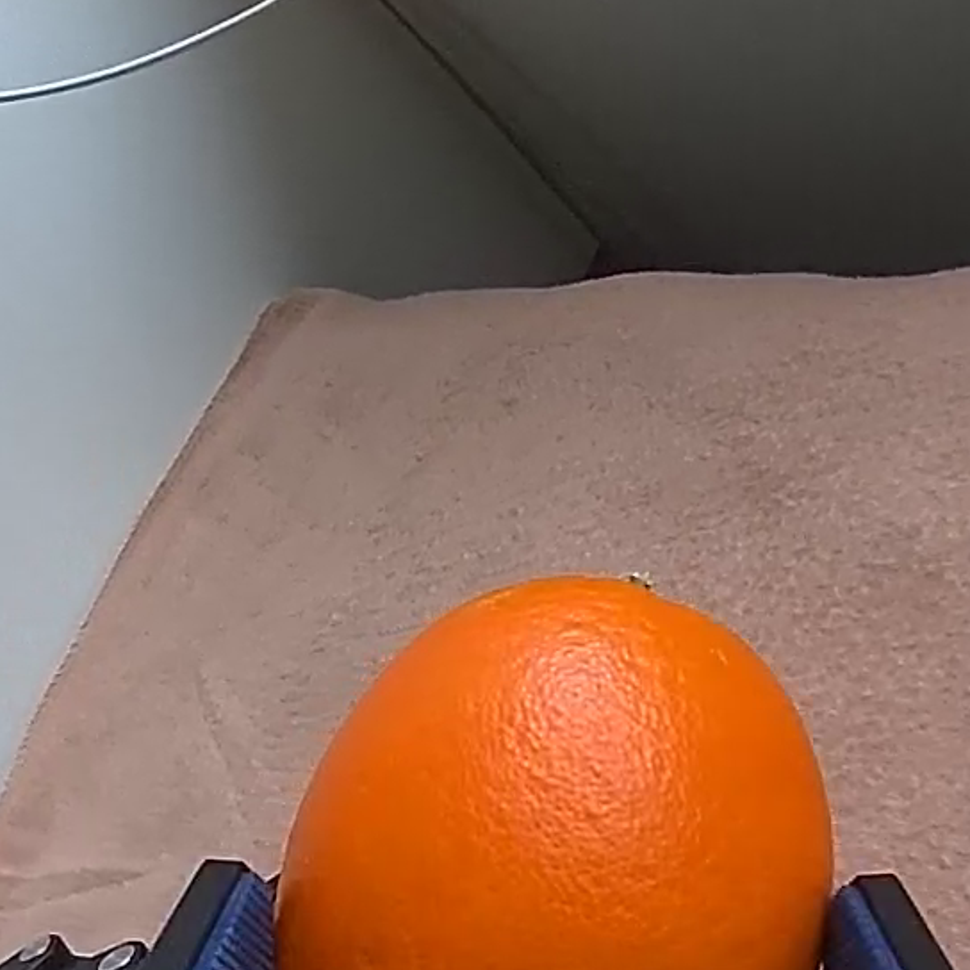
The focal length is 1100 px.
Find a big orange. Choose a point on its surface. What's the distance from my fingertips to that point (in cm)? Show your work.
Where the fingertips would meet: at (545, 912), depth: about 12.9 cm
Big orange: at (562, 822), depth: about 10.6 cm
Ahead = object depth - fingertip depth = 10.6 - 12.9 = -2.3 cm
Right of the fingertips: about 0.1 cm
Down from the fingertips: about -1.6 cm
Straight-line distance = sqrt(ahead^2 + right^2 + down^2) = sqrt((-2.3)^2 + 0.1^2 + (-1.6)^2) = 2.8 cm
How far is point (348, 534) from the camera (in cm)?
31.1
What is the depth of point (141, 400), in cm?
37.4
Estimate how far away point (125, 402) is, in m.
0.369
